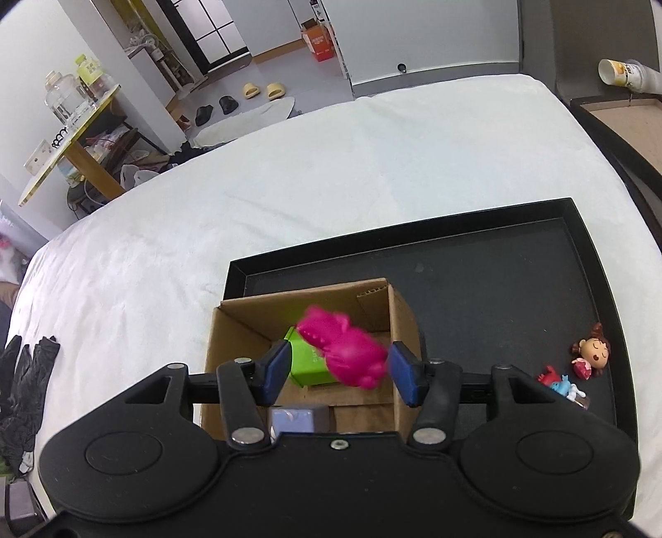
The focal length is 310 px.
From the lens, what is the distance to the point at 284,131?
1.798 ft

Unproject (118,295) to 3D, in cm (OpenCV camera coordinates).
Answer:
(-43.3, 3.8, 49.1)

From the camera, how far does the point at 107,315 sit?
477mm

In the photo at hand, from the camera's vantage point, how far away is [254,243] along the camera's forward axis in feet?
1.395

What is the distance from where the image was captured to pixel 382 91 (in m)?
1.356

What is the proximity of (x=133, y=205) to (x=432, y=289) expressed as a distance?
2.378 ft

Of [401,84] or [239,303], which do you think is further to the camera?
[401,84]

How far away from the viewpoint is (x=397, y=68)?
126.0 centimetres

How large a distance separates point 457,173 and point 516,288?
0.183m

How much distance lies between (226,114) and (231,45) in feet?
4.688

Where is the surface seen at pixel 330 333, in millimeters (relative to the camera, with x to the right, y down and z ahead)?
(-6, 41, 216)

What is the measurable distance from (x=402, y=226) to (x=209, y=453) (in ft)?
0.967

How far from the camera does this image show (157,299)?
1.438 feet

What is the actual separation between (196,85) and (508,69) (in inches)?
109.14

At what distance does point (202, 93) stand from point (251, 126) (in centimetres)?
132.4

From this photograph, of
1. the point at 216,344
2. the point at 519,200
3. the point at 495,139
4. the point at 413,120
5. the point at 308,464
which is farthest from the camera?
the point at 413,120

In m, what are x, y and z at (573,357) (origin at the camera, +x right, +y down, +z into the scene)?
(0.227, 0.079, 0.227)

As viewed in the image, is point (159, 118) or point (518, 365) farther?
point (159, 118)

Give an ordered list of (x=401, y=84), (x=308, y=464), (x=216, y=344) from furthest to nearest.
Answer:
(x=401, y=84) → (x=216, y=344) → (x=308, y=464)

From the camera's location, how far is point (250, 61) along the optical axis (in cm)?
224.6

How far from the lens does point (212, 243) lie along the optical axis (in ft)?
1.493

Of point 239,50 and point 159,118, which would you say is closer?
point 159,118

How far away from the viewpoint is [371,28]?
111.0 centimetres
